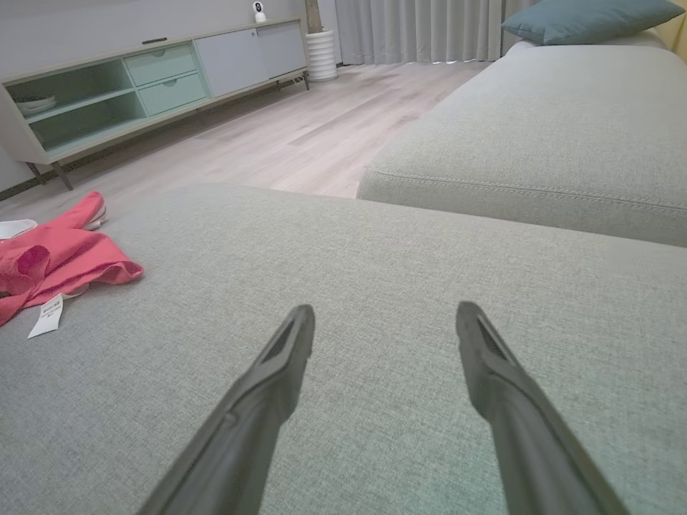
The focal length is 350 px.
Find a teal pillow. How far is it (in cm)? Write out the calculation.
Location: (562, 22)
Edge pixels: (504, 22), (663, 22)
Apparent span = 663 - 504 = 159 px
Physical span ≈ 57.4 cm
Depth = focal length * physical span / apparent span = 350 * 57.4 / 159 = 126.4 cm
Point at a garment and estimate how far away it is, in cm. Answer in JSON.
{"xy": [37, 265], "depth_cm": 31.7}
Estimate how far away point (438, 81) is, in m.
2.63
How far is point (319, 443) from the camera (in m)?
0.17
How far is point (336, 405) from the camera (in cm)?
17.9
